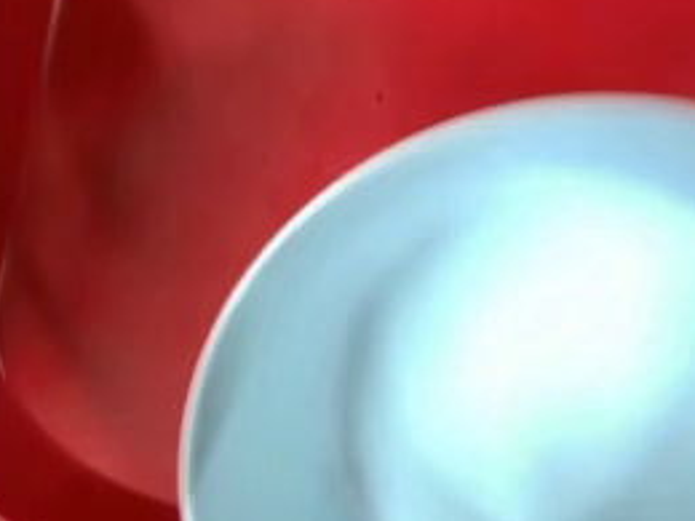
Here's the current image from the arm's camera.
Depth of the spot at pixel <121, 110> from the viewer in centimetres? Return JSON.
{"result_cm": 17.1}

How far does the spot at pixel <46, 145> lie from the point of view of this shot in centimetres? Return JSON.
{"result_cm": 17.5}

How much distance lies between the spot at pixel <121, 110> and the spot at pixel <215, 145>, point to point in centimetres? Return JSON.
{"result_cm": 2.0}

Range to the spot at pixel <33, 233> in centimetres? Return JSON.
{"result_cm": 18.0}

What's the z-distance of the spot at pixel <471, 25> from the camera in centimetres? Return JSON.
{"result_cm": 15.9}

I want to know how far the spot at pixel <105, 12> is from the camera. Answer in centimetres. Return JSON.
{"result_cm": 16.6}

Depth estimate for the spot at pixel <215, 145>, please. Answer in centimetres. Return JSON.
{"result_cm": 17.1}

